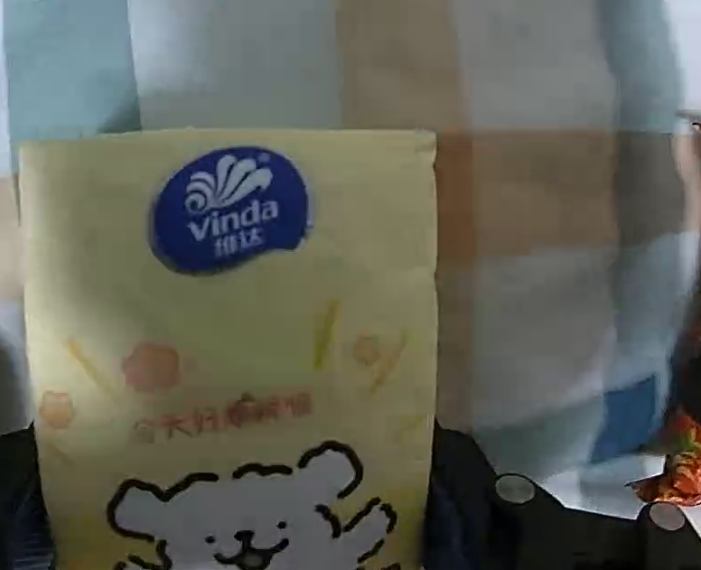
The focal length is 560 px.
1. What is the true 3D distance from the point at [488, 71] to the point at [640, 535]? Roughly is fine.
My estimate is 9 cm.
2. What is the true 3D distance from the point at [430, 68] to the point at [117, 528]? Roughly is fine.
My estimate is 10 cm.
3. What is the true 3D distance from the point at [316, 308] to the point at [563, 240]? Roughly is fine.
My estimate is 6 cm.
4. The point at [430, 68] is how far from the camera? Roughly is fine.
Depth: 9 cm.
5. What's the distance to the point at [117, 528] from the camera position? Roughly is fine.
Roughly 8 cm.
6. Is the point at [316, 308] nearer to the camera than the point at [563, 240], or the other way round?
I'd say the point at [316, 308].
